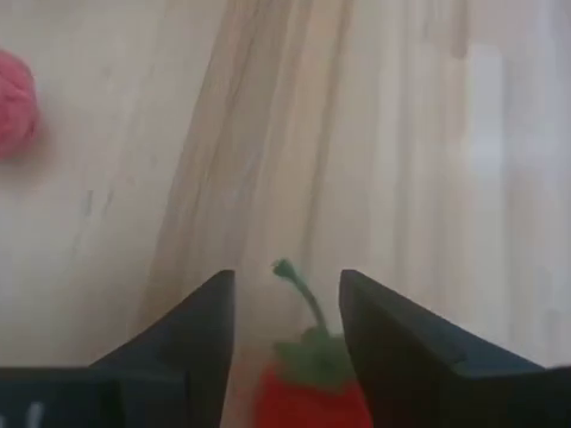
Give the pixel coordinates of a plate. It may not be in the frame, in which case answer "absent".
absent

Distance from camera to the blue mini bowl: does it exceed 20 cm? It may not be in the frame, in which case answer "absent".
absent

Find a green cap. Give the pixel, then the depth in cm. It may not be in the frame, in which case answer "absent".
[313, 369], 12.0 cm

